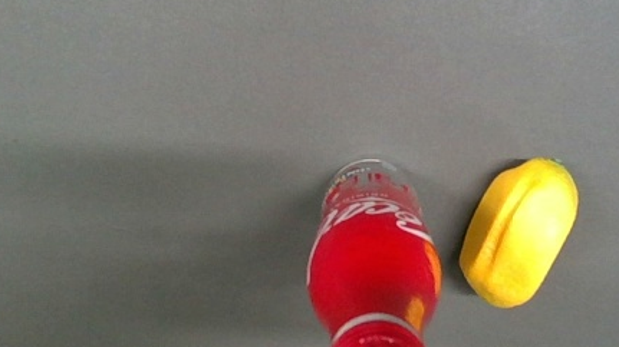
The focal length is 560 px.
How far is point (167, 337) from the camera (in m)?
0.333
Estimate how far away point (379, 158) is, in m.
0.307
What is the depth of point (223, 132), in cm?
30.5
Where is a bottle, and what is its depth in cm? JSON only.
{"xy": [372, 267], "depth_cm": 17.7}
